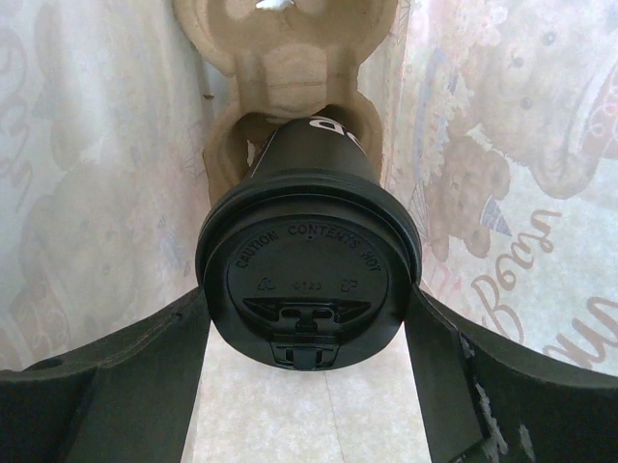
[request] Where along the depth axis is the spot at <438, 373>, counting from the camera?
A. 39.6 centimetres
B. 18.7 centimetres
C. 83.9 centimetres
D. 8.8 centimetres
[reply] D
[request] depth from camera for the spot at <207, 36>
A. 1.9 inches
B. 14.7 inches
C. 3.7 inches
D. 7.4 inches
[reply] D
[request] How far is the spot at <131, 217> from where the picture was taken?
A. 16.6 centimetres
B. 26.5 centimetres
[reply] B
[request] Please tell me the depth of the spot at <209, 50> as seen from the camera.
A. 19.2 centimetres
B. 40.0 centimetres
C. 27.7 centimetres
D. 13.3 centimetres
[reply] A
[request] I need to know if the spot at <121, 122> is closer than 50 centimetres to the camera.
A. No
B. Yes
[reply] B
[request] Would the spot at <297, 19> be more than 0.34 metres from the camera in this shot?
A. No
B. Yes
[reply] A
